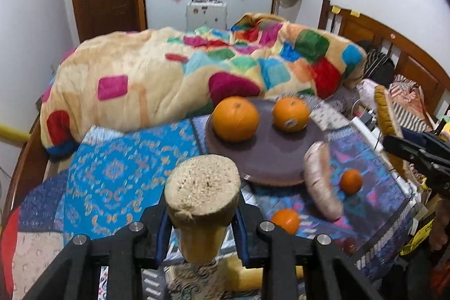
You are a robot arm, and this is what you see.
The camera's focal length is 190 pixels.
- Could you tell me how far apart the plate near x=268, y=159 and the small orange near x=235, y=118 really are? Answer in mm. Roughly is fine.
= 74
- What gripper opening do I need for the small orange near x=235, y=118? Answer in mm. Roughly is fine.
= 67
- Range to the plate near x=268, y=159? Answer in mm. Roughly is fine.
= 260
